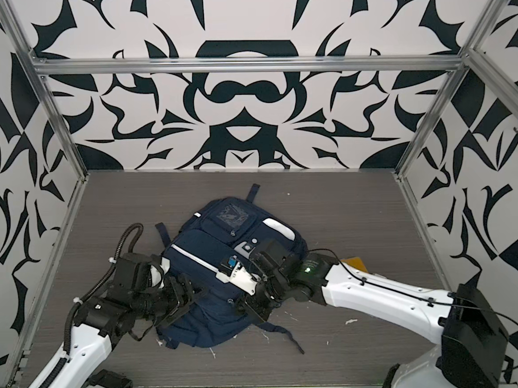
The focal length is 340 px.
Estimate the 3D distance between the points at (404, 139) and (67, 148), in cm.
118.5
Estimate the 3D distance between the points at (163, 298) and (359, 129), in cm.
88.0
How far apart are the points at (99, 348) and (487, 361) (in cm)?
54.5
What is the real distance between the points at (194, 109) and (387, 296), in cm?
82.1
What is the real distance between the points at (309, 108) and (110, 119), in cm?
65.7
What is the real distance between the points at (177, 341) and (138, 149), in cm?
68.1
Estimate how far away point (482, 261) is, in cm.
89.1
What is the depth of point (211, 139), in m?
1.185
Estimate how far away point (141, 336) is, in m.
0.656
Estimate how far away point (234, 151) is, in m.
1.230
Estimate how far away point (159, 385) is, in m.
0.796
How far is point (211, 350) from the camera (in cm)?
84.4
